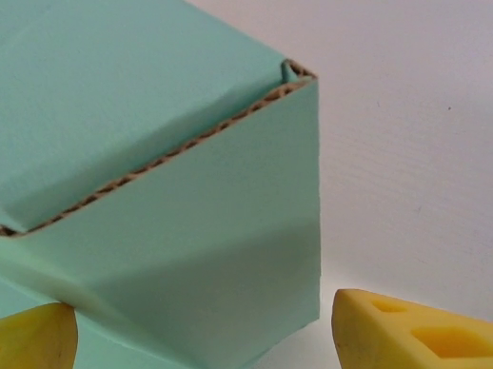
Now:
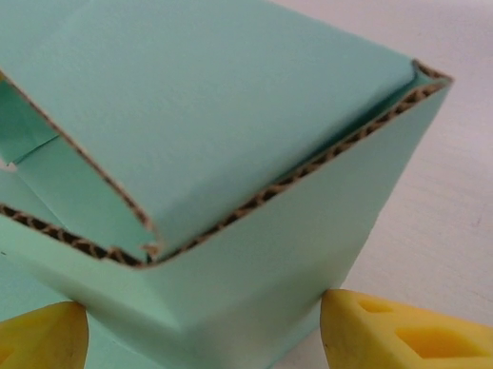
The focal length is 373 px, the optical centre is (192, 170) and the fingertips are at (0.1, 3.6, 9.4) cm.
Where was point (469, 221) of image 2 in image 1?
[413, 208]
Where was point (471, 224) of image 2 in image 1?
[415, 211]
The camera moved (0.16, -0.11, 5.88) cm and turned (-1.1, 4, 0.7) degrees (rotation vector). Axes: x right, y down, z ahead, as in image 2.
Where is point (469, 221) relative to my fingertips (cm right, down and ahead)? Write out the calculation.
Match in image 1: (413, 208)
Lens distortion: small
Without the rotation = (413, 208) rotated by (1.1, -4, -0.7) degrees = (379, 197)
Shift in x = 379 - 469 = -90 px
Pixels from centre = 379 - 192 = 187 px
Depth = (focal length * move right - pixels from centre * move ahead) / shift = (373 * 0.16 - 187 * 5.88) / (-90) = (59.68 - 1099.56) / (-90) = -1039.88 / (-90) = 11.6 cm
Right of the camera: about 8.8 cm
Down from the camera: about 1.6 cm
From the fingertips = (right, down, depth) - fingertips = (8.8, 1.6, 11.6) - (0.1, 3.6, 9.4) = (8.7, -2.0, 2.2) cm
Would the fingertips close on that exact spot? no
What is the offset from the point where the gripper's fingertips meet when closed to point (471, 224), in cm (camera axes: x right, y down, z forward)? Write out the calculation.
Match in image 1: (415, 211)
Lens distortion: small
Without the rotation = (415, 211) rotated by (1.1, -4, -0.7) degrees = (381, 200)
Shift in x = 381 - 471 = -90 px
Pixels from centre = 381 - 192 = 189 px
Depth = (focal length * move right - pixels from centre * move ahead) / shift = (373 * 0.16 - 189 * 5.88) / (-90) = (59.68 - 1111.32) / (-90) = -1051.64 / (-90) = 11.7 cm
Right of the camera = (x - centre x) * depth / focal length = (471 - 192) * 11.7 / 373 = 8.8 cm
Down from the camera = (y - centre y) * depth / focal length = (224 - 170) * 11.7 / 373 = 1.7 cm
From the fingertips = (right, down, depth) - fingertips = (8.8, 1.7, 11.7) - (0.1, 3.6, 9.4) = (8.7, -1.9, 2.3) cm
Would the fingertips close on that exact spot? no
